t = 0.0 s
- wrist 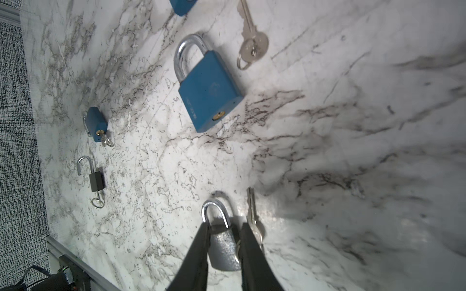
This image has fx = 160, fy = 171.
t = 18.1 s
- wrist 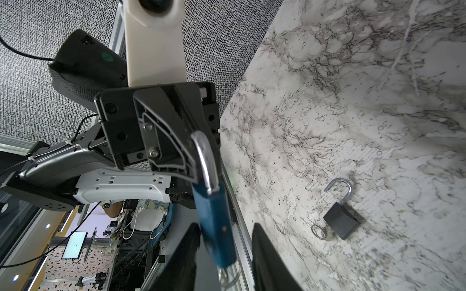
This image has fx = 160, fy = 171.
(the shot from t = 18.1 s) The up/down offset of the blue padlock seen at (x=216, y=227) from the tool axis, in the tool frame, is 1.8cm up.
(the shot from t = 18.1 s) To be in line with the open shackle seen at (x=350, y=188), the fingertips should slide 16.2cm to the right.
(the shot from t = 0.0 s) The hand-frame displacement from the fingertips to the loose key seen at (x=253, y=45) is 2.0cm to the right, 9.1cm up and 6.3cm forward.
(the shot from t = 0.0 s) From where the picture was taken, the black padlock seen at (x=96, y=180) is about 25.4cm away.
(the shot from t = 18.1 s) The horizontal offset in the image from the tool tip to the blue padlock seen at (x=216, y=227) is 0.3cm to the left.
